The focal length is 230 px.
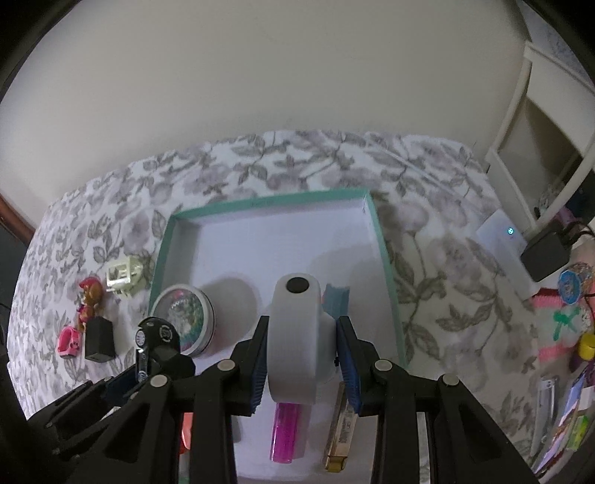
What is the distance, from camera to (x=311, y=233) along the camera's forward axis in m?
0.242

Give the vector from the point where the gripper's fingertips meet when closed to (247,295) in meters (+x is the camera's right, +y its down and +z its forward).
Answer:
(-0.053, -0.005, 0.088)

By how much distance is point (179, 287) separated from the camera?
7.53 inches

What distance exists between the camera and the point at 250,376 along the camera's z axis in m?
0.074

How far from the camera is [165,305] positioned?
0.190m

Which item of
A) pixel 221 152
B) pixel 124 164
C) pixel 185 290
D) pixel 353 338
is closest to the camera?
pixel 353 338

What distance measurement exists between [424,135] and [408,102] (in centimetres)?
7.0

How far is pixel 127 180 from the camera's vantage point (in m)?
0.344

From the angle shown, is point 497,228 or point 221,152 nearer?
point 497,228

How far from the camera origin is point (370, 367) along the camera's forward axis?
79 mm

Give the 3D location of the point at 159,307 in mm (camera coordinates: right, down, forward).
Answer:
(-136, 44, 186)

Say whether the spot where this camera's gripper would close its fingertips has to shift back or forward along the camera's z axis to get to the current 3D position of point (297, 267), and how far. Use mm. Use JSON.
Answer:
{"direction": "forward", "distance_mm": 97}

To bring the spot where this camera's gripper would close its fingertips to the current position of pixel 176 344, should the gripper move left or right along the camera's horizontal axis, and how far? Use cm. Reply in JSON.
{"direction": "left", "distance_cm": 8.6}

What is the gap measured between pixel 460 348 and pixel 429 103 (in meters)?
0.376

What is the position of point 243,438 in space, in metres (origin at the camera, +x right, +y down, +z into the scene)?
(-0.052, 0.158, 0.156)

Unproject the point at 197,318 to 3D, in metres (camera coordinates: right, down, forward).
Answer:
(-0.090, 0.048, 0.180)

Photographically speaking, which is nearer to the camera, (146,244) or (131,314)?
(131,314)

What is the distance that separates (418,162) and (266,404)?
0.361m

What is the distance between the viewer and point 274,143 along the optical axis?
1.067ft

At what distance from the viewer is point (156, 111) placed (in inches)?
11.86

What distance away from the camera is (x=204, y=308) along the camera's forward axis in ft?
0.591

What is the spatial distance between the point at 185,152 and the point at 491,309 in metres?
0.523

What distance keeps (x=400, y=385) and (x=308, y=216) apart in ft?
0.688

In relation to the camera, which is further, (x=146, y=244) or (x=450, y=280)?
(x=146, y=244)

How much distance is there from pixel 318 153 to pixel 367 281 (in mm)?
203

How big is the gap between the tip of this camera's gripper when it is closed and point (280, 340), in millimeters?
49

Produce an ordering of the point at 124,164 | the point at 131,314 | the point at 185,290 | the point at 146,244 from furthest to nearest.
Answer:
1. the point at 124,164
2. the point at 146,244
3. the point at 131,314
4. the point at 185,290
